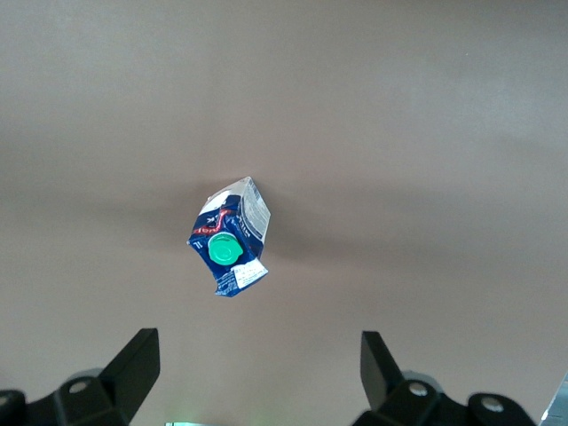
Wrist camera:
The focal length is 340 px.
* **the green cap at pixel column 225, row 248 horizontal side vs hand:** left
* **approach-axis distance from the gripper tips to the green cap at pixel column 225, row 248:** 20 centimetres
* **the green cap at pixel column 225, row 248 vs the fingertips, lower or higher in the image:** higher
